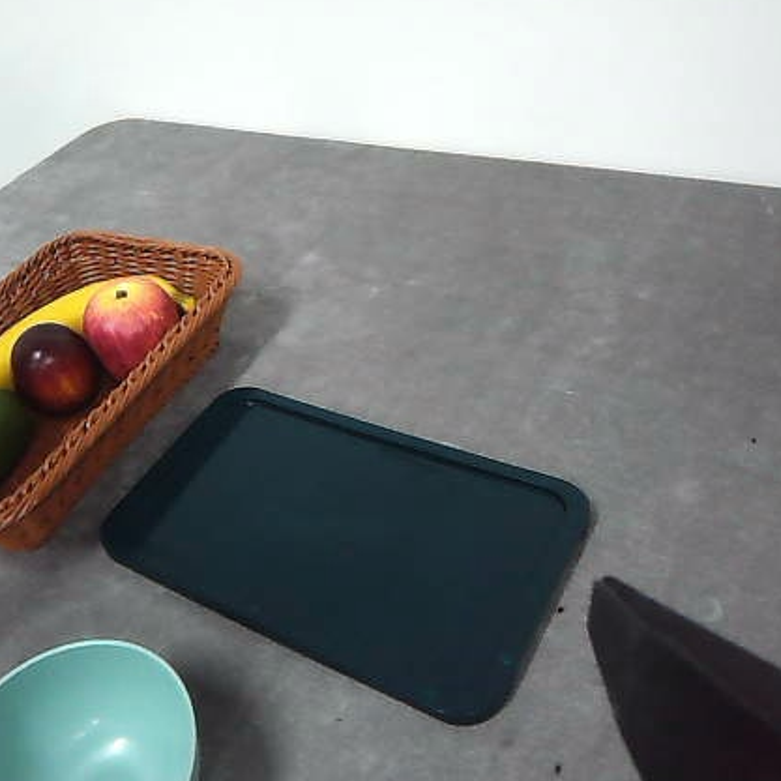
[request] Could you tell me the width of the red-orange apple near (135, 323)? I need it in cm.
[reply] 6.8 cm
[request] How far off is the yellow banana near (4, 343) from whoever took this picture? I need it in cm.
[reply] 62.7 cm
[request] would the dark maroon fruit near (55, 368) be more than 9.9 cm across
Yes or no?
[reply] no
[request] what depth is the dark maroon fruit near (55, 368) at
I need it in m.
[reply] 0.584 m
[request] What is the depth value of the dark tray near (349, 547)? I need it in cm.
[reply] 49.1 cm
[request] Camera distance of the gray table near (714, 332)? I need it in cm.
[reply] 57.2 cm
